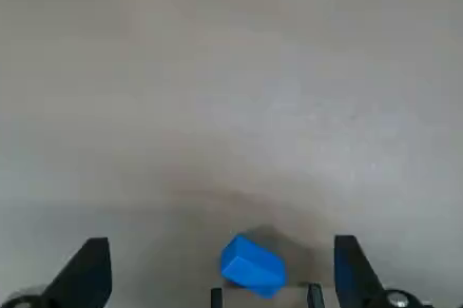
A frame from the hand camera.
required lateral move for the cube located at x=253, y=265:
right
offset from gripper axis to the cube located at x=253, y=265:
right: 1.1 centimeters, down: 5.6 centimeters
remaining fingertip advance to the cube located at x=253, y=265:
8.3 centimeters
